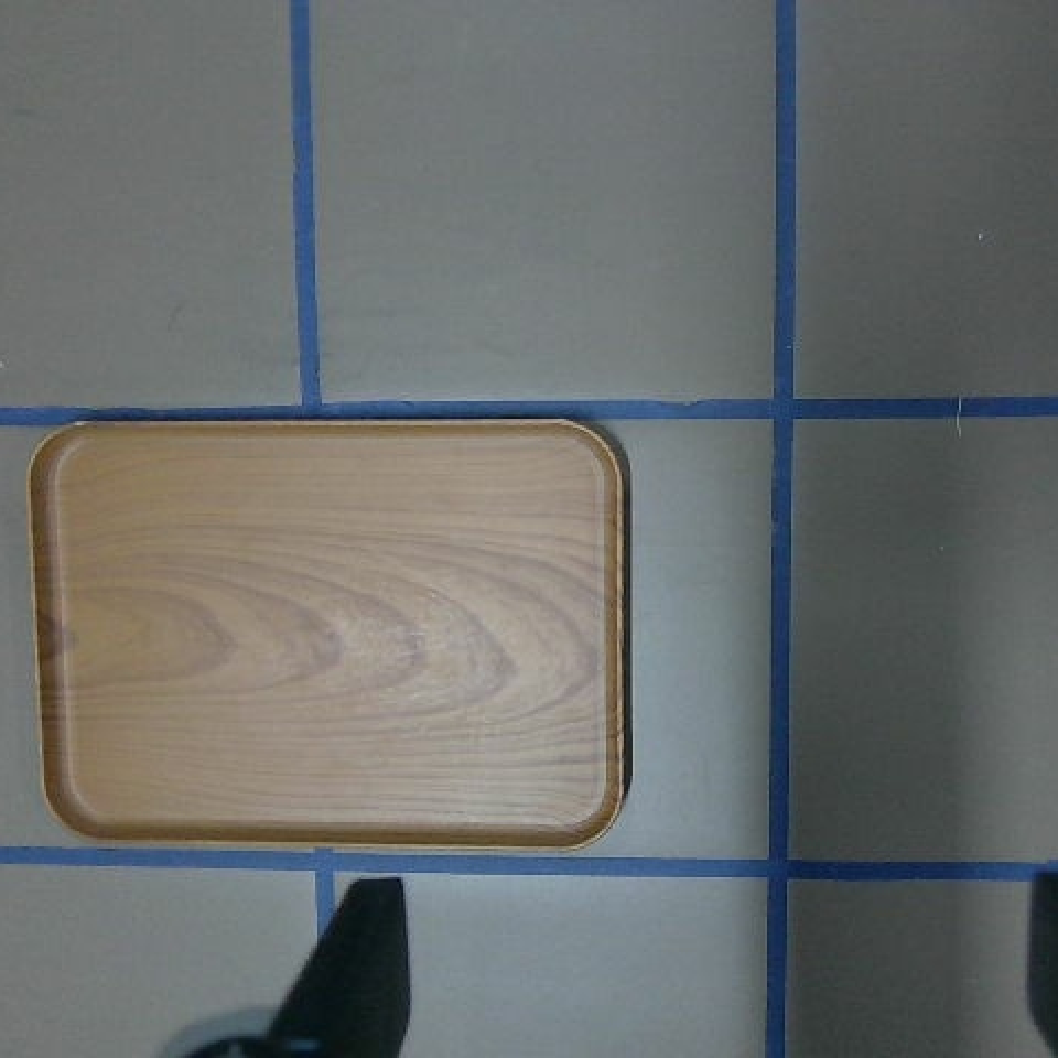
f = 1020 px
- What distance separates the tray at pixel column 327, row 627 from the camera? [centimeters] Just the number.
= 53.5
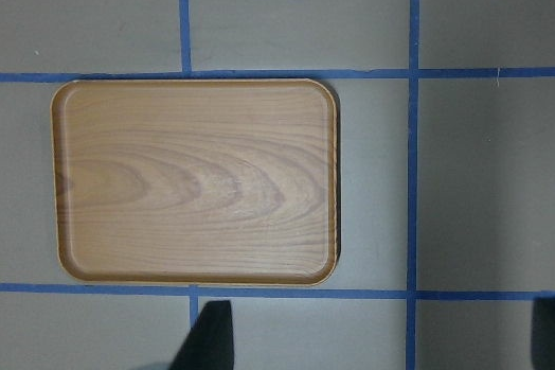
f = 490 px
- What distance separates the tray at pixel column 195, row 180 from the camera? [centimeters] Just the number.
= 53.5
